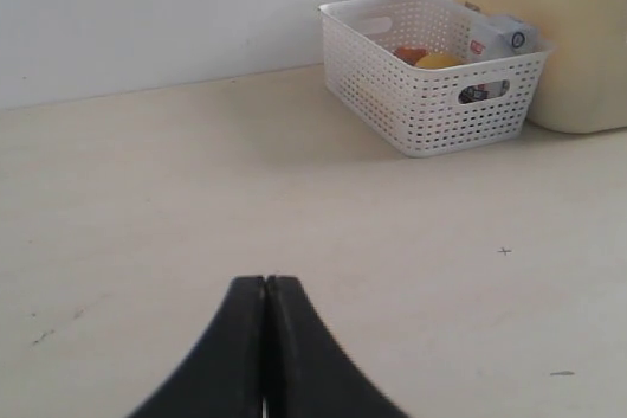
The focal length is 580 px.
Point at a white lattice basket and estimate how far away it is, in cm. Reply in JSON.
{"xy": [420, 101], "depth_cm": 50.9}
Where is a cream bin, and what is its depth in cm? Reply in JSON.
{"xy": [574, 47], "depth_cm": 52.5}
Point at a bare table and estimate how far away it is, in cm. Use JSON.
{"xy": [66, 203], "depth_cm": 49.3}
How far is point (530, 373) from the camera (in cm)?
33.6
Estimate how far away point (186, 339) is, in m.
0.363
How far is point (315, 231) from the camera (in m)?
0.452
